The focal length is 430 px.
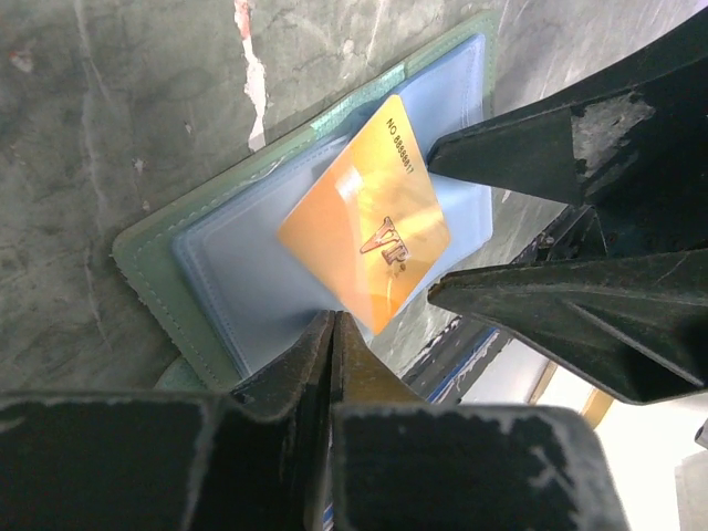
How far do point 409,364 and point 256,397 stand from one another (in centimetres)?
19.2

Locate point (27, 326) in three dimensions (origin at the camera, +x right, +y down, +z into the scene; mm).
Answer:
(-66, 12, 86)

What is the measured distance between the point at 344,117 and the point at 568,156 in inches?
3.34

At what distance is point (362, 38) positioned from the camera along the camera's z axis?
12.2 cm

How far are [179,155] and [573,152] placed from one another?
13.0 centimetres

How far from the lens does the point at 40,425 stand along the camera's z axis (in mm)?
33

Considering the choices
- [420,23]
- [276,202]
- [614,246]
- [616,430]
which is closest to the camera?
[276,202]

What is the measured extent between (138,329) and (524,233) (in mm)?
291

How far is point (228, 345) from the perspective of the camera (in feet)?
0.42

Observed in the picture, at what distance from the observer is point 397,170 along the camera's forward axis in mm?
142

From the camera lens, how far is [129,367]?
109 mm

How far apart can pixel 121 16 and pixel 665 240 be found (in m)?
0.17

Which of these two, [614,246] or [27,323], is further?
[614,246]

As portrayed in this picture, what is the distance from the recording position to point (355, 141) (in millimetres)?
124

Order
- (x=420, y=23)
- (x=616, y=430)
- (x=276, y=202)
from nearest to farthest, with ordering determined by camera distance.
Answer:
(x=276, y=202)
(x=420, y=23)
(x=616, y=430)

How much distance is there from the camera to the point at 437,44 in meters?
0.15

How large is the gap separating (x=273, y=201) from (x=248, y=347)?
4.7cm

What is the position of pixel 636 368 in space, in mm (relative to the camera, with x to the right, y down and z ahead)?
(93, 33, 141)

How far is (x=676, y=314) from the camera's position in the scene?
12.0 centimetres

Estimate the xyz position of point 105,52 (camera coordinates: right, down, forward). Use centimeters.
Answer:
(-4.5, -3.9, 7.7)

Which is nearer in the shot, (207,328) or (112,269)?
(112,269)

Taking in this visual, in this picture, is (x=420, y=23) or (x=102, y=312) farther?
(x=420, y=23)

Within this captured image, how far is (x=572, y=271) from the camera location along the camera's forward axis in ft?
0.38
